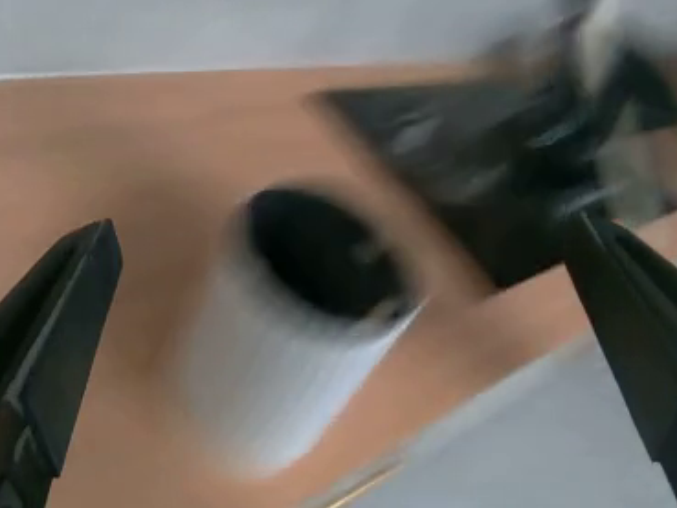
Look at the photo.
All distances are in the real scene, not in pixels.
The direct distance between pixel (x=496, y=477) and pixel (x=488, y=382) works out to 102.2 cm.
The camera sees pixel (x=459, y=272) at a depth of 72.2 cm.
In camera coordinates, pixel (x=408, y=118) has a depth of 102.4 cm.
In this photo, of pixel (x=402, y=57) and pixel (x=66, y=171), the one closer to the camera is pixel (x=66, y=171).
Along the camera's viewing axis, pixel (x=153, y=402) is 52.4 cm out.
The z-distance from the camera to pixel (x=488, y=382) is 65.6 cm.
Pixel (x=402, y=57) and pixel (x=66, y=171) sit about 70.8 cm from each other.
